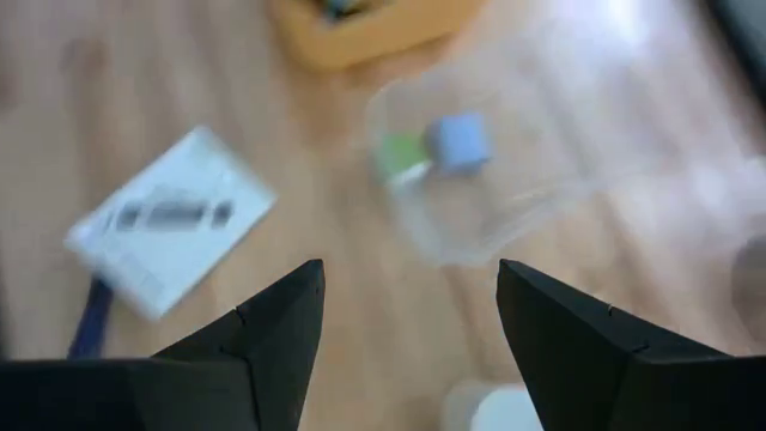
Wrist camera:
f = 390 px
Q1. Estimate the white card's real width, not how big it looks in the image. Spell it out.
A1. Eighty-four millimetres.

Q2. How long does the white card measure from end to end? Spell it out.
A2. One hundred twenty-three millimetres.

